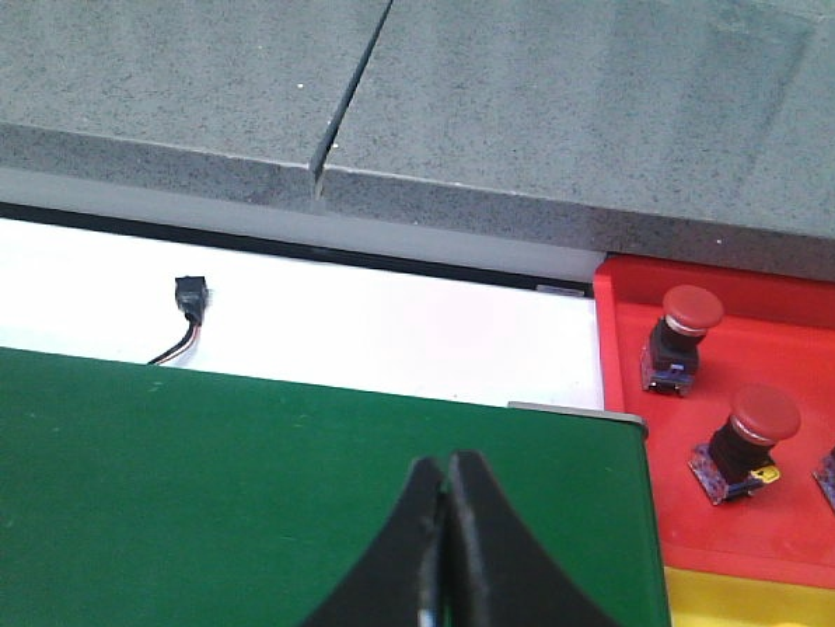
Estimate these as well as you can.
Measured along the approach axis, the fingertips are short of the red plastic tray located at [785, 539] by 246 millimeters.
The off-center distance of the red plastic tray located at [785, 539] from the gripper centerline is 198 millimeters right.
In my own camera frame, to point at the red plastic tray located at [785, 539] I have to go down.
